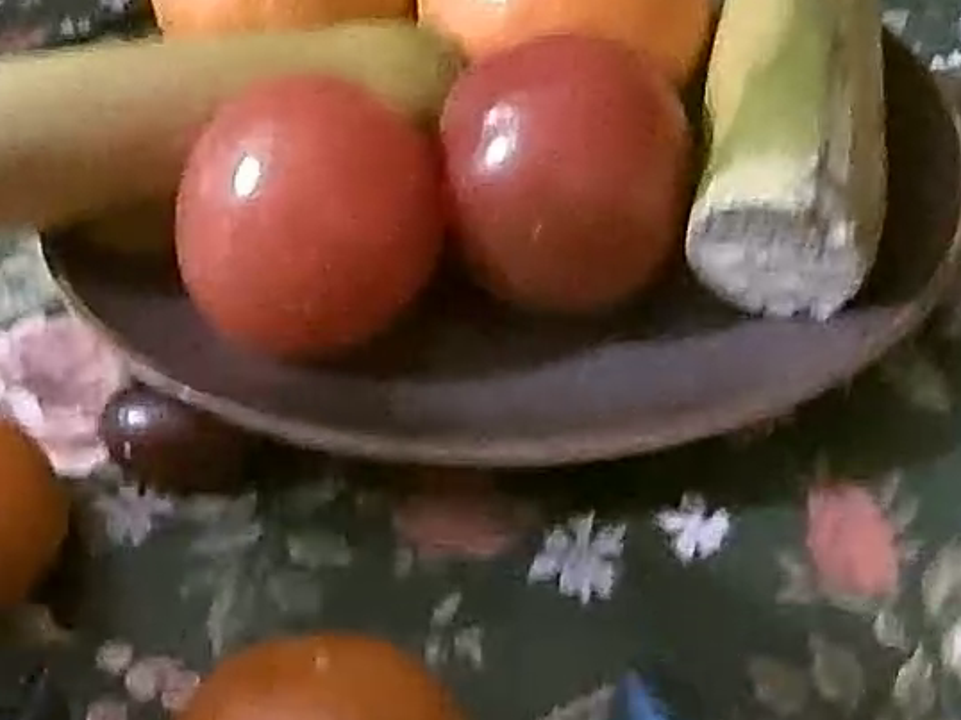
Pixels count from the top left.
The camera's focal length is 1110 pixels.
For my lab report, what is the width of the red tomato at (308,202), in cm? 4.4 cm
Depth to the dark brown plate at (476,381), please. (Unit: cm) 18.4 cm
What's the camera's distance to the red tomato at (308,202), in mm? 168 mm
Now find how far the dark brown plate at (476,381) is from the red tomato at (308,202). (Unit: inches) 1.6 in
